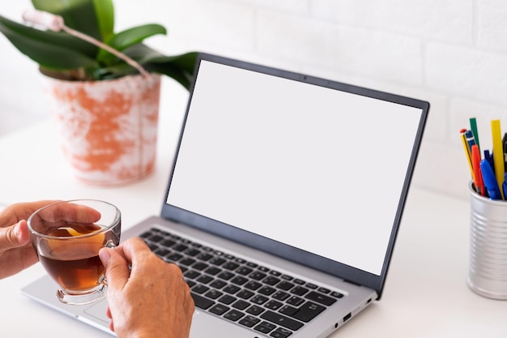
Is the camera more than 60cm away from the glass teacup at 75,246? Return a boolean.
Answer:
True
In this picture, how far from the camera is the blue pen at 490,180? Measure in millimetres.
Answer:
1254mm.
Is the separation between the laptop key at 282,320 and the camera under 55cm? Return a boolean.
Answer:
False
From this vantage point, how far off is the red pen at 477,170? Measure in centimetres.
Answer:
126.9cm.
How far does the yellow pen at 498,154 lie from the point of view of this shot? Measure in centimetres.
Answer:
126.5cm.
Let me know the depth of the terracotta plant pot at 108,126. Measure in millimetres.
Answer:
1557mm.
